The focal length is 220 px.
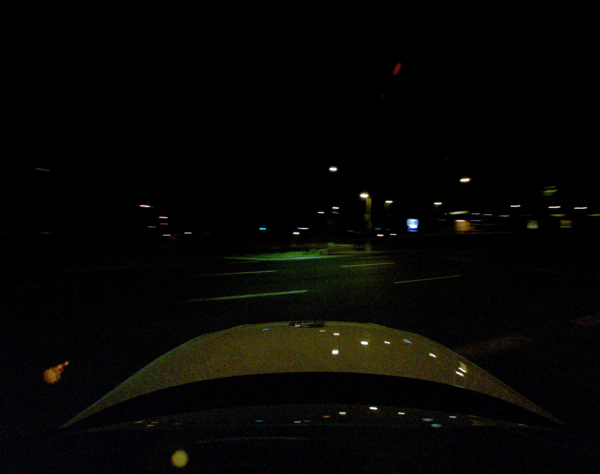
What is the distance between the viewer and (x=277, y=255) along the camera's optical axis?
1271cm

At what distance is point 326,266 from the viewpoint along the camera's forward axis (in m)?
9.74

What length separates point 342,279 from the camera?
751 centimetres

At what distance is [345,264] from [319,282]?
3.66 m

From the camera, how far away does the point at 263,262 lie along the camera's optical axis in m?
11.3

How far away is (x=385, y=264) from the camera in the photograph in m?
10.3

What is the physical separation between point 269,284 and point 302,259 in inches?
218

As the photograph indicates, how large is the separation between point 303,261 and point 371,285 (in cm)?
516

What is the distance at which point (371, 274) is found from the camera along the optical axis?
8163mm

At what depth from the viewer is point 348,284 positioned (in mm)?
6686

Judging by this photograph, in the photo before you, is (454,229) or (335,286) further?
(454,229)

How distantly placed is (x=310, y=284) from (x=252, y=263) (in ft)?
16.5

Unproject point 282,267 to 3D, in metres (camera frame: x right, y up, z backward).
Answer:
(-0.93, -1.35, -9.71)

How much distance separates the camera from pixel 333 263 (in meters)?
10.9

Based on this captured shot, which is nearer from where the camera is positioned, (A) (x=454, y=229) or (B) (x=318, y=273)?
(B) (x=318, y=273)

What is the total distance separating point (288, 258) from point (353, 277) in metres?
5.29

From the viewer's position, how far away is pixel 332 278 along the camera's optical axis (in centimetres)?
744

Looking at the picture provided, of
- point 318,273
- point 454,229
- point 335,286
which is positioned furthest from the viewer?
point 454,229

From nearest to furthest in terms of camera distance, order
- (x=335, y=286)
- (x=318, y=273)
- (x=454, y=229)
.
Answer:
1. (x=335, y=286)
2. (x=318, y=273)
3. (x=454, y=229)

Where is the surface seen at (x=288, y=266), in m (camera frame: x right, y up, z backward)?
(-0.70, -1.34, -9.96)

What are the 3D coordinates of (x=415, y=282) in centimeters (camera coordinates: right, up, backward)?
(346, -143, -697)

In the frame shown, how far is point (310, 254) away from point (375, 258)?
363cm
